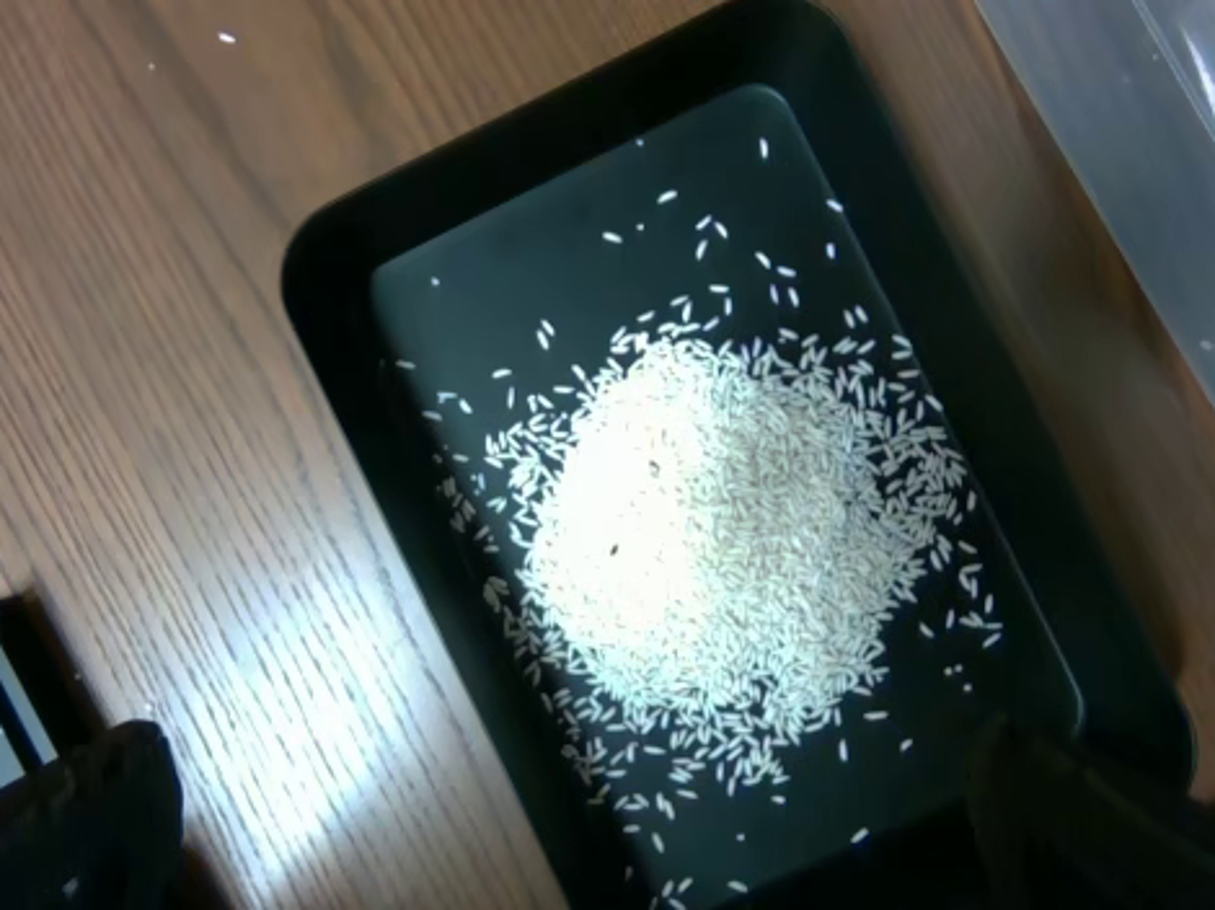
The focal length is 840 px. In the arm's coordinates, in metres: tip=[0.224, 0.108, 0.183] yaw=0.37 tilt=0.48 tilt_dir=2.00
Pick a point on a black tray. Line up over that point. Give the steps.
Black tray: at (453, 254)
Where the gripper would land: (584, 578)
Gap right in the picture: about -0.045 m
Gap up in the picture: about 0.110 m
Picture right, in the arm's axes = (cos(yaw), sin(yaw)) = (cos(0.37), sin(0.37)) = (0.932, 0.362)
Picture up, in the arm's axes = (-sin(yaw), cos(yaw)) = (-0.362, 0.932)
Move = gap right * picture right + gap up * picture up = -0.045 * (0.932, 0.362) + 0.110 * (-0.362, 0.932) = (-0.082, 0.086) m
Target = tip + move = (0.224, 0.108) + (-0.082, 0.086) = (0.142, 0.194) m
Distance to move = sqrt((-0.082)^2 + 0.086^2) = 0.119 m
Lined up already (within 0.02 m)? 0.119 >= 0.02, so no
